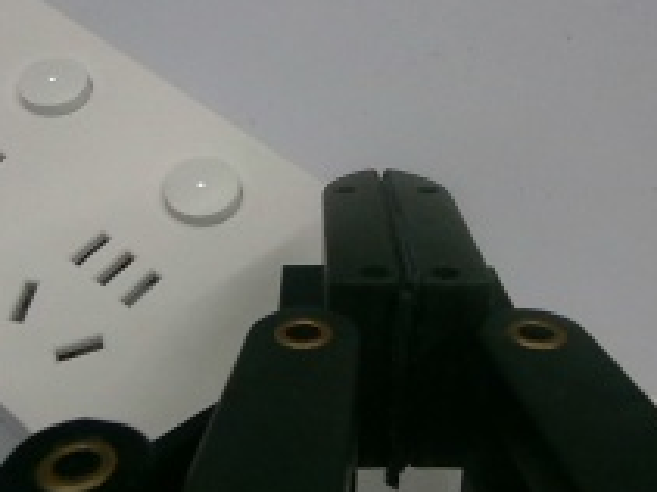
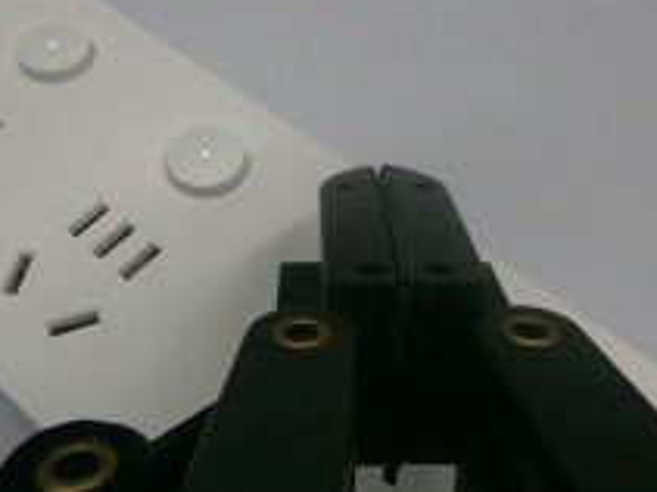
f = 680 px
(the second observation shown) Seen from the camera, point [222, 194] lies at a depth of 12 centimeters.
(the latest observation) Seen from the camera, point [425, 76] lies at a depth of 18 centimeters.
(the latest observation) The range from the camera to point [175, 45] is 18 centimeters.
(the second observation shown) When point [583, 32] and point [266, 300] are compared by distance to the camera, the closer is point [266, 300].
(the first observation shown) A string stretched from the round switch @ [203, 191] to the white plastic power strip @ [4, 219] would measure 4 centimeters.
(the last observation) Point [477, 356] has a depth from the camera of 7 centimeters.
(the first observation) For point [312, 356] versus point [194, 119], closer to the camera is point [312, 356].
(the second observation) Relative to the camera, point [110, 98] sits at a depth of 13 centimeters.
